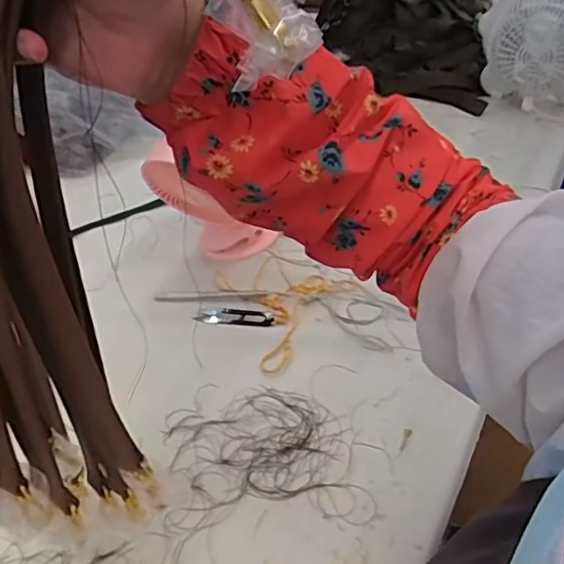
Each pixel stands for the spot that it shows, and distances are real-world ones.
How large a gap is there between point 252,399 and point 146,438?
0.114 metres

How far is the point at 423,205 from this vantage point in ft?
1.116

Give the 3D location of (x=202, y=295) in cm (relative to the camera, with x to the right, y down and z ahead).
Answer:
(-10.2, 1.8, 73.5)

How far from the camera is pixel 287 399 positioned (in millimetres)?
603

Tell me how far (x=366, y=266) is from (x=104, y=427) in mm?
186

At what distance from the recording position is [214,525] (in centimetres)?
49.4

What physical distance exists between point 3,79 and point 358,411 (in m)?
0.454

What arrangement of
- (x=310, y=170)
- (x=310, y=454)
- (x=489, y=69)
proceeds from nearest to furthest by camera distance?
(x=310, y=170) < (x=310, y=454) < (x=489, y=69)

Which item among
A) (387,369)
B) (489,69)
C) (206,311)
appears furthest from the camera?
(489,69)

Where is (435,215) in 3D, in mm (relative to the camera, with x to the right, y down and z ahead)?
(94, -41, 348)

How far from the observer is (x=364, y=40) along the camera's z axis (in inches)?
51.99

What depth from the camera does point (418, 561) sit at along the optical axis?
0.458 meters

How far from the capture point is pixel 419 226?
1.137 feet

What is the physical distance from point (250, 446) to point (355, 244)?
0.925ft

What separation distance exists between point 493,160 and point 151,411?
809 mm

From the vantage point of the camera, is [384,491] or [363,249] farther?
[384,491]

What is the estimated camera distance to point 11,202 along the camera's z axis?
25.5 cm

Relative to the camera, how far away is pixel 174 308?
0.724 metres

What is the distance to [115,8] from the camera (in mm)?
252

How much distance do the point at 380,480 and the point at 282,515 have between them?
0.096 meters

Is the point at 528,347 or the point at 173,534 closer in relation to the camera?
the point at 528,347

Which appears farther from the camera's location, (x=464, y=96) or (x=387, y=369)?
(x=464, y=96)

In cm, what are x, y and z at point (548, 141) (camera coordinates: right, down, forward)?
(51.1, -27.0, 108.4)
